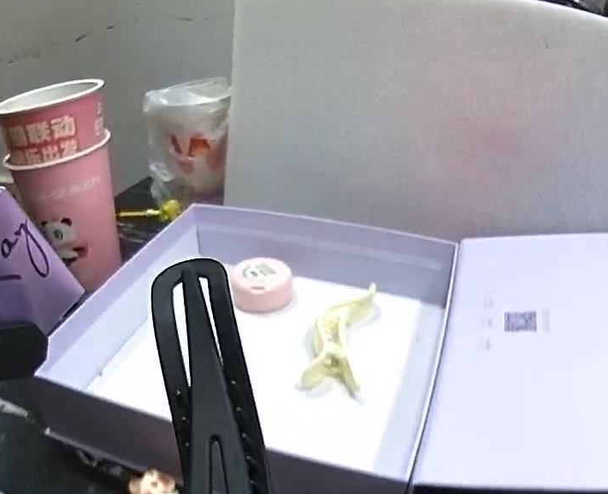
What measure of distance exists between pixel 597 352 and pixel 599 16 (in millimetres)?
225

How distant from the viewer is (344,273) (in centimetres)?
42.3

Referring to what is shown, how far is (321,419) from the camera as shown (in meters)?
0.302

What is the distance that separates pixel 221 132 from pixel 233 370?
1.352 feet

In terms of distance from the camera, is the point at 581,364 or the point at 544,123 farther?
the point at 544,123

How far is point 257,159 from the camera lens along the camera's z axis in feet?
1.561

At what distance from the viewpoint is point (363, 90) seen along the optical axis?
1.328 ft

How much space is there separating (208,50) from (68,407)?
560mm

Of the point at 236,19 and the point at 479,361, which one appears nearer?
the point at 479,361

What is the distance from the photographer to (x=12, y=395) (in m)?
0.320

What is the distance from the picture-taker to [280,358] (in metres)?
0.351

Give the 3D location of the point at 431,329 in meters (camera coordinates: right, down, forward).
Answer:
(0.095, 0.058, 0.380)

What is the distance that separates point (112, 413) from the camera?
0.248m

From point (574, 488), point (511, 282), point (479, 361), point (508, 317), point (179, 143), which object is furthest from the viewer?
point (179, 143)

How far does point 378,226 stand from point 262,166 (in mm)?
120

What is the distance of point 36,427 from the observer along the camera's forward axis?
0.969ft

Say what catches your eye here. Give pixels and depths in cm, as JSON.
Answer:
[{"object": "black hair clip", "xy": [215, 473], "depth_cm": 11.2}, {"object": "pale yellow clip", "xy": [339, 345], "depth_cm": 34.1}]

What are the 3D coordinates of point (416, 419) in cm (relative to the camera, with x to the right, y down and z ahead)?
(7.0, 10.1, 30.1)
